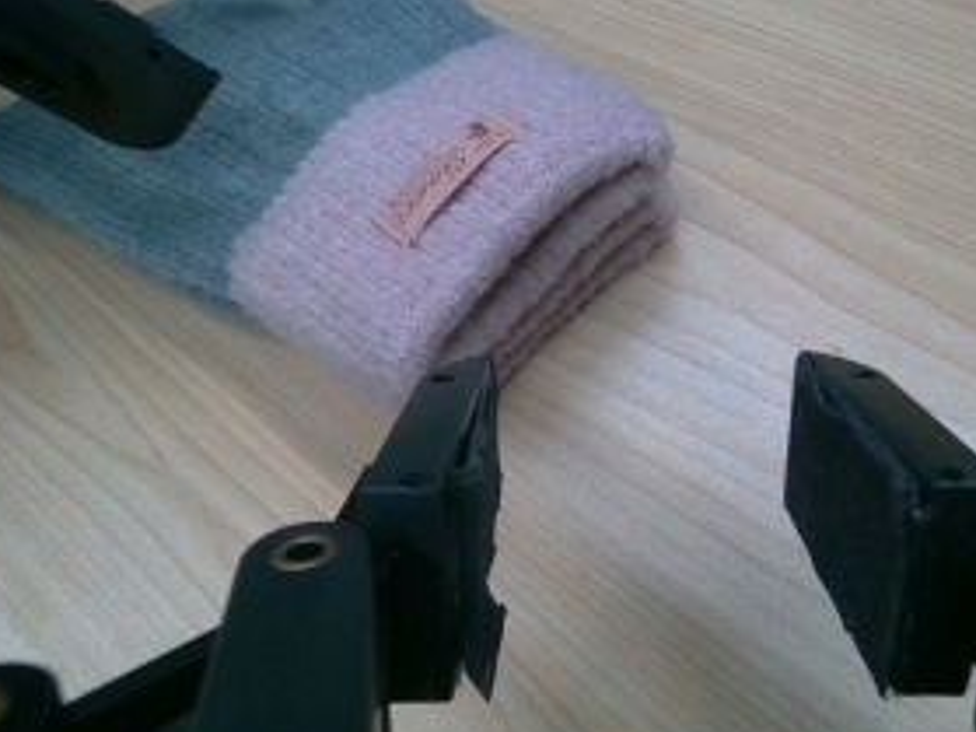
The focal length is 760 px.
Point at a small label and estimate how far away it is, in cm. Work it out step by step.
Position in the image: (453, 162)
Edge pixels: (389, 232), (502, 118)
Apparent span = √((502 - 389)² + (232 - 118)²) = 161 px
Actual span ≈ 3.1 cm
Depth = focal length × actual span / apparent span = 760 × 3.1 / 161 = 14.6 cm
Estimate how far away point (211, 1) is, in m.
0.20
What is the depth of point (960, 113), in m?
0.19
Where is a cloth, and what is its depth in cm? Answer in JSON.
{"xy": [365, 68], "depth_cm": 17.6}
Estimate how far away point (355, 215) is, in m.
0.14
